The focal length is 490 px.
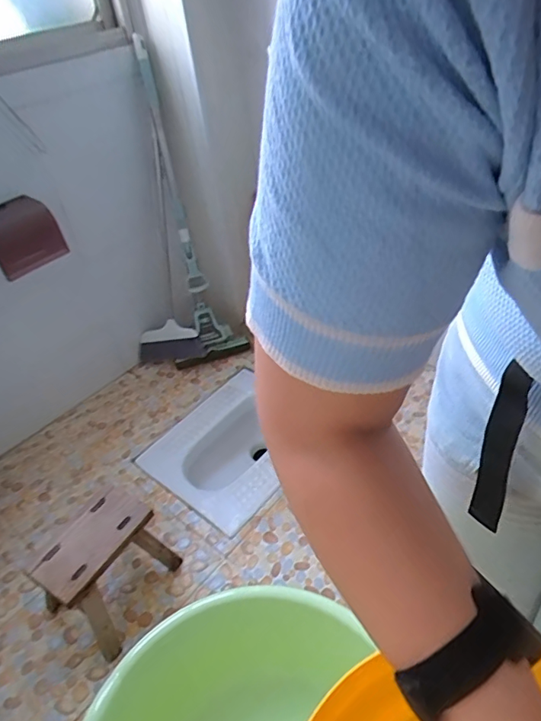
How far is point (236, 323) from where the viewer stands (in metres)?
1.878

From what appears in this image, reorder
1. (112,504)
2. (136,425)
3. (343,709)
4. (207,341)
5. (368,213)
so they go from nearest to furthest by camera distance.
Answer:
(368,213) < (343,709) < (112,504) < (136,425) < (207,341)

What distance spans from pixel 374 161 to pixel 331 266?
0.143 ft

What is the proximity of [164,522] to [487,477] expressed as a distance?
1.051m

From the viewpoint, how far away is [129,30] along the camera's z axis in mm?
1290

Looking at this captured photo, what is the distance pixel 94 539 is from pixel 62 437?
66.5 centimetres

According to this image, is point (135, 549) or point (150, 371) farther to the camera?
point (150, 371)

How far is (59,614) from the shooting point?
111.8 centimetres

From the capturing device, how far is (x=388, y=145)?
160 millimetres

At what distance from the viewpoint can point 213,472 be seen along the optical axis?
5.079 ft

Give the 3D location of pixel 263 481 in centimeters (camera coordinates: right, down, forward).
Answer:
(-2.1, 34.8, 140.2)

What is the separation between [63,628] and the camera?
1.089 m

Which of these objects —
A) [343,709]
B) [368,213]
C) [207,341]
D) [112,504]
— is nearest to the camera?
[368,213]

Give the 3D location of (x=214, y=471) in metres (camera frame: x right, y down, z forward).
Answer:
(-0.179, 0.354, 1.554)

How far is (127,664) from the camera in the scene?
2.739 feet

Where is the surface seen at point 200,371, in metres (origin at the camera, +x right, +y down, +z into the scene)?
(-0.264, 0.041, 1.824)

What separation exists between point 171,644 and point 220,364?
3.494ft

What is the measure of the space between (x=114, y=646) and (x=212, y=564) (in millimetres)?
272

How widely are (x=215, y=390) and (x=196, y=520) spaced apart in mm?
525

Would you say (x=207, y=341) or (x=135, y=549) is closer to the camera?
(x=135, y=549)

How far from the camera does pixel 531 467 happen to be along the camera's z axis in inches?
17.52

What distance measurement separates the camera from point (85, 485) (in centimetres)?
142.8

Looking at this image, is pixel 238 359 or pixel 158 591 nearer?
pixel 158 591
